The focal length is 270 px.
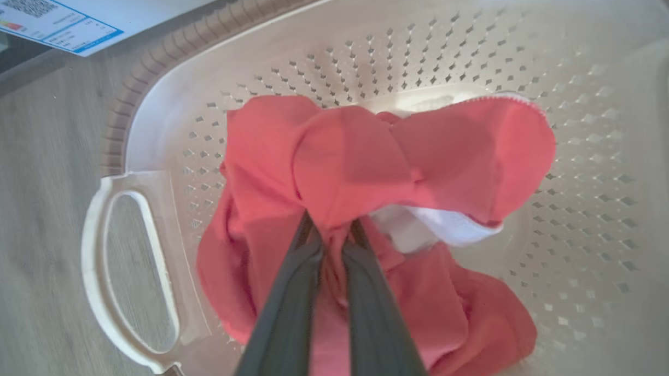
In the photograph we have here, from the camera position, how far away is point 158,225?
0.600 feet

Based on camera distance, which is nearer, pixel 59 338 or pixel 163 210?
pixel 163 210

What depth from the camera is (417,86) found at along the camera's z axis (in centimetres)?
19.9

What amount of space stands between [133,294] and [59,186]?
0.196 m

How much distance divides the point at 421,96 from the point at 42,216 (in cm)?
55.4

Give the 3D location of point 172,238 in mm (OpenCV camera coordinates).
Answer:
(-114, 35, 193)

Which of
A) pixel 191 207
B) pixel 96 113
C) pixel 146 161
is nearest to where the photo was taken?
pixel 146 161

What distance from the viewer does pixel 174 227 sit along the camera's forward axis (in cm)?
19.4

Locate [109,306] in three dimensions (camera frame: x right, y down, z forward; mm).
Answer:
(-127, 67, 152)

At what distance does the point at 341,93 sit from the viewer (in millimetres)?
201

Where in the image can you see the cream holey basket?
(592, 233)

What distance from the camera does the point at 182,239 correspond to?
7.88 inches

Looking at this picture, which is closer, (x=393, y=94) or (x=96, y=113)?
(x=393, y=94)

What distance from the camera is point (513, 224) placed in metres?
0.234

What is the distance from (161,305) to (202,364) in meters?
0.215

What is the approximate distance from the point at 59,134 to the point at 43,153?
0.045 meters

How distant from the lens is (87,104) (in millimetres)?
358

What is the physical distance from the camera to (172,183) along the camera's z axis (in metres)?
0.190
